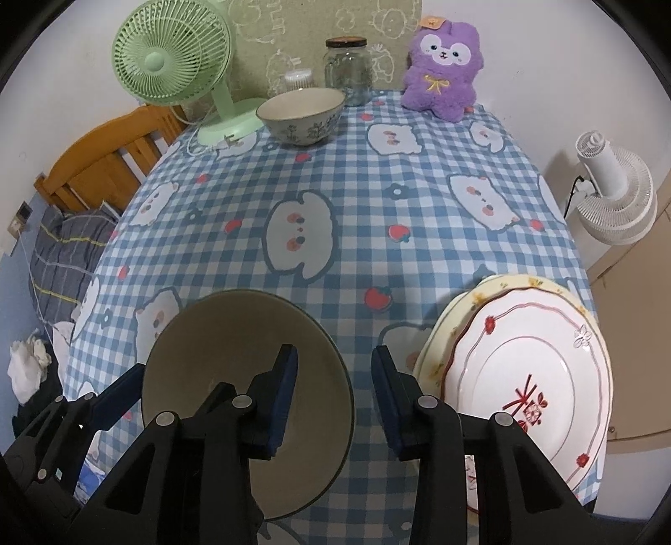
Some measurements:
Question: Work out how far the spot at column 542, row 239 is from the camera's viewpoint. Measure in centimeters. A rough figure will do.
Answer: Approx. 24 centimeters

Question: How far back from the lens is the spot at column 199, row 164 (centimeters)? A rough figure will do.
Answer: Approx. 36 centimeters

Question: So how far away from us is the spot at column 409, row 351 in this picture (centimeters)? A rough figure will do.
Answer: Approx. 20 centimeters

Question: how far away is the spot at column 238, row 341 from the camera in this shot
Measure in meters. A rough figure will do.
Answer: Approx. 0.14 meters

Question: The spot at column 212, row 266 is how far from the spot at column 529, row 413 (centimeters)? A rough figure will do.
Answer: Approx. 33 centimeters

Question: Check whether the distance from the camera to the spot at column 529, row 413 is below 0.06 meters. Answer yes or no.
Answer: No

